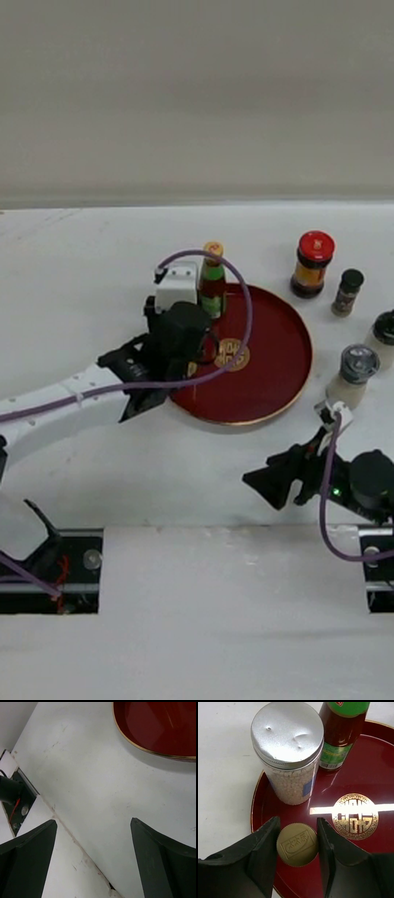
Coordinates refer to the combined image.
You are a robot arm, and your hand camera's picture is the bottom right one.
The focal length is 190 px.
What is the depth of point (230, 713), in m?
0.32
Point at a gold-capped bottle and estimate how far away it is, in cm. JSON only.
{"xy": [297, 845], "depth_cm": 12.1}
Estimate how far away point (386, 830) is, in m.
0.28
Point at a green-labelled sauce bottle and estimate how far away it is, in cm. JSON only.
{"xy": [344, 723], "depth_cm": 18.4}
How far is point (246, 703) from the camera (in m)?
0.33
